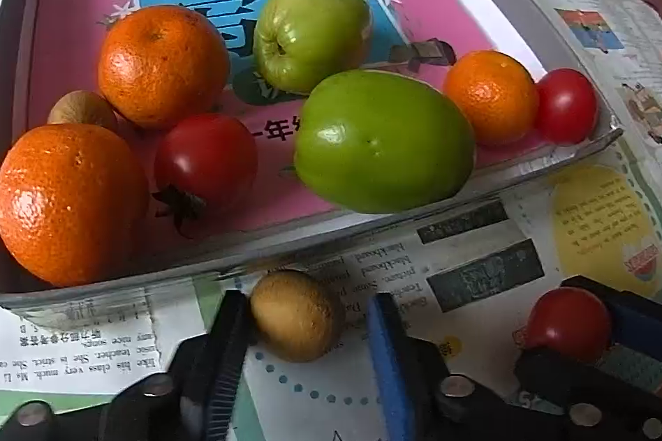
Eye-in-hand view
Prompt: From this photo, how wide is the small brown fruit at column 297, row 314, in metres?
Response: 0.027 metres

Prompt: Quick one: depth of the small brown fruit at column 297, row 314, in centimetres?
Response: 11.0 centimetres

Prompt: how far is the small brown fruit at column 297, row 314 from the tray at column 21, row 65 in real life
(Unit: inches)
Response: 5.4 inches

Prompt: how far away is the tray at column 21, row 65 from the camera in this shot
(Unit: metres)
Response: 0.133 metres

